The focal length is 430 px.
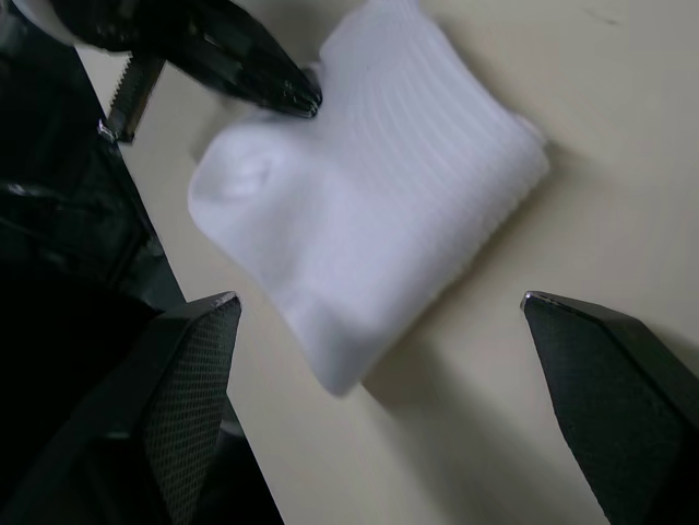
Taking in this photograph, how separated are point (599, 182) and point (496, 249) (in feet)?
0.09

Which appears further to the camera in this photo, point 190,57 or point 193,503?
point 190,57

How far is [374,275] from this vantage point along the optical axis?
0.12 metres

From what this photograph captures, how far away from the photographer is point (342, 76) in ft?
0.51

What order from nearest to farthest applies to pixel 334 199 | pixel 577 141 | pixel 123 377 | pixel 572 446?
pixel 123 377, pixel 572 446, pixel 577 141, pixel 334 199

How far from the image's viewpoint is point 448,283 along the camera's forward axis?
11.7 cm

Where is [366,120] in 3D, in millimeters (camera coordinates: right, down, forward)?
(6, -45, 138)

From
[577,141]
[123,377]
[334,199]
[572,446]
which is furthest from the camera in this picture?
[334,199]

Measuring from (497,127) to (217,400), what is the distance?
0.09 meters

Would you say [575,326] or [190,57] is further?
[190,57]

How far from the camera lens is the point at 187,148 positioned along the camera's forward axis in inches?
9.09

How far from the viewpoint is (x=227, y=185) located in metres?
0.17

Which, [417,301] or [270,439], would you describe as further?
[270,439]

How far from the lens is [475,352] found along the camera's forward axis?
0.11m

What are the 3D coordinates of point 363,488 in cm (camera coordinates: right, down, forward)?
(0.4, 6.7, 12.4)

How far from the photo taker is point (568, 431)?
0.08m

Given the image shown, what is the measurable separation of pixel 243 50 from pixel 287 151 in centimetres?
3.8

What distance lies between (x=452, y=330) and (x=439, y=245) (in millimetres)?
24

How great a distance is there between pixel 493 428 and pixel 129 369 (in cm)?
8.4

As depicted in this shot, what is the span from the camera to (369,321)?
0.12 meters

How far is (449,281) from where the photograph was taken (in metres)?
0.12

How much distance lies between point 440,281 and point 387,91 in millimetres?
63

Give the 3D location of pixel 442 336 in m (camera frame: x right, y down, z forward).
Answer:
(0.026, 0.021, 0.116)
